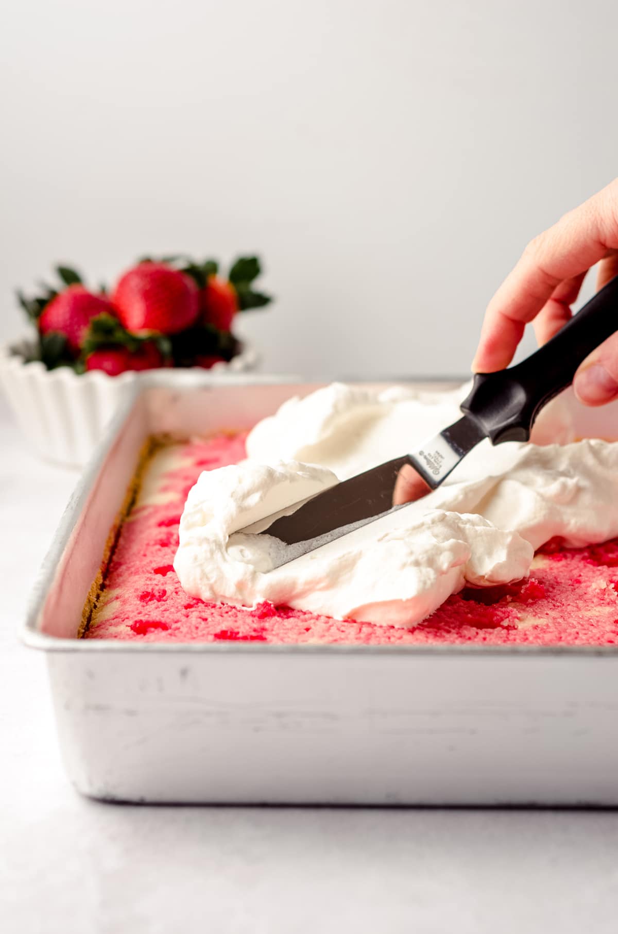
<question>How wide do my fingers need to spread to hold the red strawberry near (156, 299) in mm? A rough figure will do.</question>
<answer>43 millimeters</answer>
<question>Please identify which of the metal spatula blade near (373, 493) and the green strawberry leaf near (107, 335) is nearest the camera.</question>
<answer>The metal spatula blade</answer>
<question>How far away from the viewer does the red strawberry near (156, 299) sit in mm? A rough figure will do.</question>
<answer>687 millimeters</answer>
